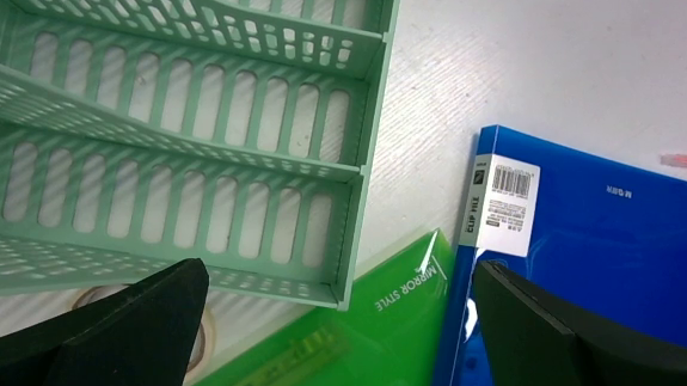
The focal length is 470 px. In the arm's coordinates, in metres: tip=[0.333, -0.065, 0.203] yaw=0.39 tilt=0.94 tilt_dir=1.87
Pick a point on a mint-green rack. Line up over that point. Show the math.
Mint-green rack: at (175, 75)
Where the gripper would land: (316, 254)
Offset right in the image ≈ -0.103 m
Offset up in the image ≈ 0.130 m
Image right, in the arm's axes = (cos(yaw), sin(yaw)) = (cos(0.39), sin(0.39)) = (0.925, 0.380)
Image up, in the arm's axes = (-sin(yaw), cos(yaw)) = (-0.380, 0.925)
Move = offset right × image right + offset up × image up = -0.103 × (0.925, 0.380) + 0.130 × (-0.380, 0.925) = (-0.145, 0.081) m
New position = tip + move = (0.333, -0.065) + (-0.145, 0.081) = (0.188, 0.016) m
Distance to move = √((-0.145)² + 0.081²) = 0.166 m
Lined up before the move (within 0.02 m)? 0.166 ≥ 0.02, so no
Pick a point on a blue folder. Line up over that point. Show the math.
Blue folder: at (638, 257)
Where the gripper would land: (316, 254)
Offset right in the image ≈ 0.259 m
Offset up in the image ≈ -0.004 m
Image right, in the arm's axes = (cos(yaw), sin(yaw)) = (cos(0.39), sin(0.39)) = (0.925, 0.380)
Image up, in the arm's axes = (-sin(yaw), cos(yaw)) = (-0.380, 0.925)
Move = offset right × image right + offset up × image up = 0.259 × (0.925, 0.380) + (-0.004) × (-0.380, 0.925) = (0.241, 0.095) m
New position = tip + move = (0.333, -0.065) + (0.241, 0.095) = (0.574, 0.030) m
Distance to move = √(0.241² + 0.095²) = 0.259 m
Lined up before the move (within 0.02 m)? 0.259 ≥ 0.02, so no
